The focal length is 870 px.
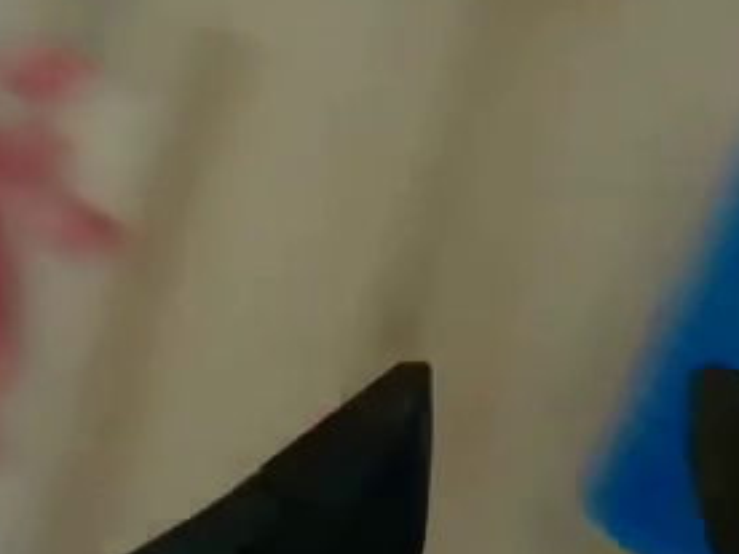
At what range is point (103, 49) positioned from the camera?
28.9cm

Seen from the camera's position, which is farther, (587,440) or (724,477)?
(587,440)

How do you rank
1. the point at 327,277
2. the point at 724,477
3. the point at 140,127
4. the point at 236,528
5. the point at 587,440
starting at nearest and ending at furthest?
the point at 236,528 < the point at 724,477 < the point at 587,440 < the point at 327,277 < the point at 140,127

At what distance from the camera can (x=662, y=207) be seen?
23.3 centimetres

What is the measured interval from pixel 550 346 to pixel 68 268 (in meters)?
0.151

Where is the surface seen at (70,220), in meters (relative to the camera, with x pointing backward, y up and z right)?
(-0.286, 0.018, -0.091)

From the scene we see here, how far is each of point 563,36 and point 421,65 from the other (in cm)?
4.3

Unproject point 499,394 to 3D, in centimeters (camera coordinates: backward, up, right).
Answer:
(-24.2, -3.3, 3.7)

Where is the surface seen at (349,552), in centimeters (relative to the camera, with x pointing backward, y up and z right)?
(-6.6, -2.1, -0.1)

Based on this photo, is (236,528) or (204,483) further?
(204,483)

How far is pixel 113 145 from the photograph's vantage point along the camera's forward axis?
0.284m

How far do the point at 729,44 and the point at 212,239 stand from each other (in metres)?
0.162

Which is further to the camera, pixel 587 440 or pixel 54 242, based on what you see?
pixel 54 242

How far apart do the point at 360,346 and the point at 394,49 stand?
0.089 m

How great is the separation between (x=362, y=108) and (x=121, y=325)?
99 mm

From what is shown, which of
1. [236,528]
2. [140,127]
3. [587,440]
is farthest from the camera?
[140,127]

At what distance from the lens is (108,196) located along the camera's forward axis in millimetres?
283

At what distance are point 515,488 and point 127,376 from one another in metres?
0.122

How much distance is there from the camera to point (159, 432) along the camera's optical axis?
0.271 m

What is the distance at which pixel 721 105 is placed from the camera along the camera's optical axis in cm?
23.1

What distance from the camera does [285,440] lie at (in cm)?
25.9

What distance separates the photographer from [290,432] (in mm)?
259

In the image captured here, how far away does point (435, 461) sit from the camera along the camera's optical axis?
246mm
